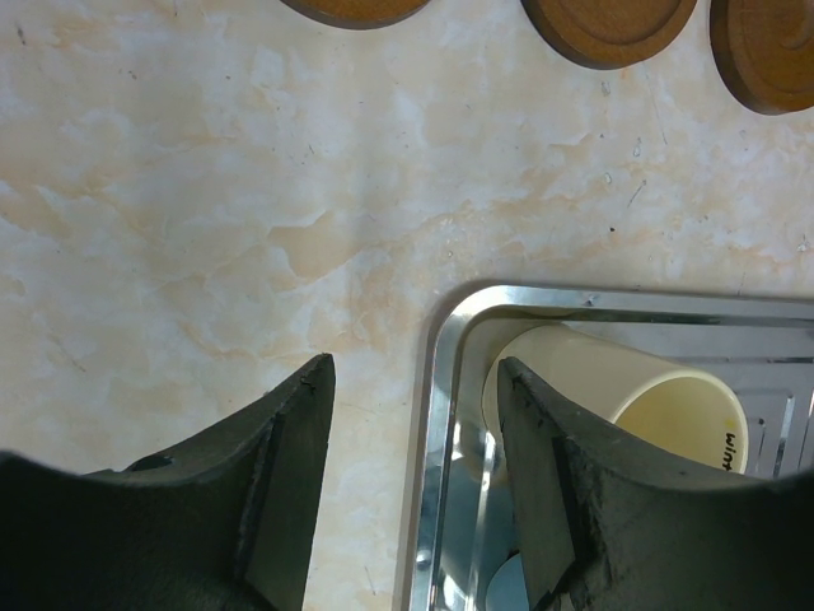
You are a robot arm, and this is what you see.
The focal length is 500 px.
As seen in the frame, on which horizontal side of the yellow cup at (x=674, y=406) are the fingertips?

left

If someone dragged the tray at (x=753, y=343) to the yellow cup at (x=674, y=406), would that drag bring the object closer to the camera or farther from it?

closer

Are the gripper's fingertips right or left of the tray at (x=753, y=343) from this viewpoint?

left

